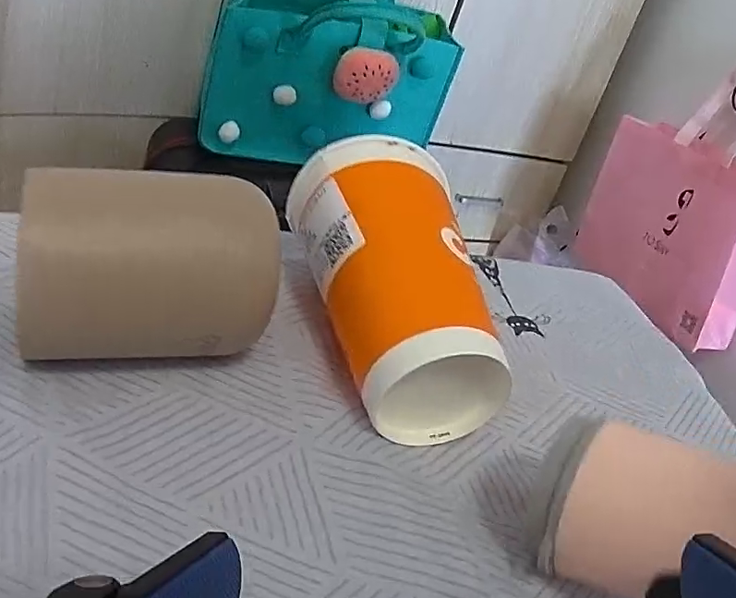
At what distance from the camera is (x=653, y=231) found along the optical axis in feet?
3.117

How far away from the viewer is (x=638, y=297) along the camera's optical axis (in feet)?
3.170

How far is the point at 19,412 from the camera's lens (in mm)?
238

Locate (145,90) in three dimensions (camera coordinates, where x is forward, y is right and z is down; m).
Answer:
(0.900, -0.313, -0.294)

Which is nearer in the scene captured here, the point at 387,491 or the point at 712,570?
the point at 712,570

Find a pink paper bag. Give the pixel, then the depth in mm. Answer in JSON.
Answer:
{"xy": [681, 238], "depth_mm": 896}

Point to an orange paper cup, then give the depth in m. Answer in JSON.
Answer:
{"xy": [404, 289], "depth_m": 0.274}

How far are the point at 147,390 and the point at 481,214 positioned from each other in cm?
104.8

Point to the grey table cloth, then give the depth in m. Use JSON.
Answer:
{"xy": [77, 502], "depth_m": 0.216}

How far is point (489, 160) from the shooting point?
46.56 inches

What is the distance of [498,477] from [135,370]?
16.0cm

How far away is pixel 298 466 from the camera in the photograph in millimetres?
258

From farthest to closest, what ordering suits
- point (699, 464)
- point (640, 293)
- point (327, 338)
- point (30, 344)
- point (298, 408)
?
point (640, 293), point (327, 338), point (298, 408), point (30, 344), point (699, 464)

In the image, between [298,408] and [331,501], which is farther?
[298,408]

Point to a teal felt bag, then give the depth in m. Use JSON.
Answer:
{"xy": [326, 77], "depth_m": 0.773}

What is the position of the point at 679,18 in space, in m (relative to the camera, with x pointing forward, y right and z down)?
(1.023, 0.510, -0.495)

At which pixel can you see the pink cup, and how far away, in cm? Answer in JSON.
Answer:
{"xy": [677, 516], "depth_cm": 20.3}

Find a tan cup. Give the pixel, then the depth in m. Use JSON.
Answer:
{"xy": [146, 266], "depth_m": 0.244}

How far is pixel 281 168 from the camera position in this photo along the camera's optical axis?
0.845 m

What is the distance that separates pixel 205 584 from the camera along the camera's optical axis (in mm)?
121

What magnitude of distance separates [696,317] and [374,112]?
50.2cm

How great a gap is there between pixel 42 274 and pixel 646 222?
0.910 m

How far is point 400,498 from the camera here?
10.20 inches
